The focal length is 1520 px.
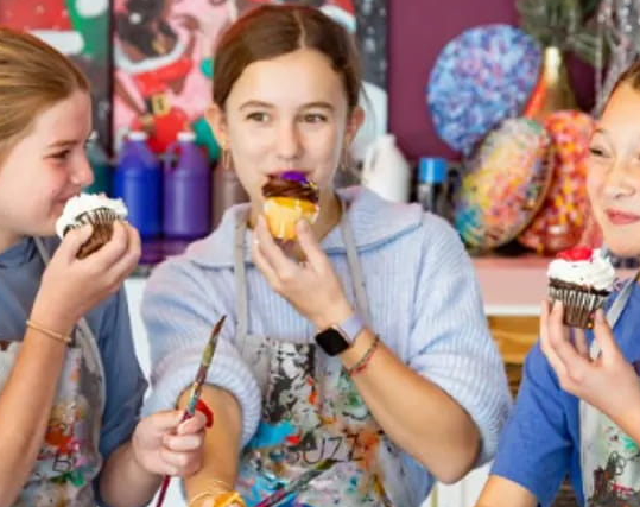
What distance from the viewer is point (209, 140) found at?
4010mm

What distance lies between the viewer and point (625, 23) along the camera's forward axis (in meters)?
3.78

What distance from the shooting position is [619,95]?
5.01ft

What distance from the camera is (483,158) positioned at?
364cm

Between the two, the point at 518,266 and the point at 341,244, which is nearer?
the point at 341,244

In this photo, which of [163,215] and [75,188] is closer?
[75,188]

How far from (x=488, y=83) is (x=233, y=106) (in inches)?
93.3

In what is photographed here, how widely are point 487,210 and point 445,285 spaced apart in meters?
1.96

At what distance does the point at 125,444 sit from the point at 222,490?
297 mm

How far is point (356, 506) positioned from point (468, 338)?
0.22m

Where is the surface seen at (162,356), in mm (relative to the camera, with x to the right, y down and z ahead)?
(-175, 115, 1677)

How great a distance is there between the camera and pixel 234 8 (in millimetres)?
3951

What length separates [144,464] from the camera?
1.57 meters

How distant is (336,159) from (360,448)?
320mm

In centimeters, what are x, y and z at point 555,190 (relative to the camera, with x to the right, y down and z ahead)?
(56, -15, 367)

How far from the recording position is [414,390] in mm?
1574

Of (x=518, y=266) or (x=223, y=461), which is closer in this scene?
(x=223, y=461)

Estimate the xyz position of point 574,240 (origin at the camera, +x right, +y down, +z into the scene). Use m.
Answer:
(0.61, -0.03, 3.68)

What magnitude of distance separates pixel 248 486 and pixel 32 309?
1.00 ft

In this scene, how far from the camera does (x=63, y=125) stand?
1.63 metres

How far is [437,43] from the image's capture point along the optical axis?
405 centimetres
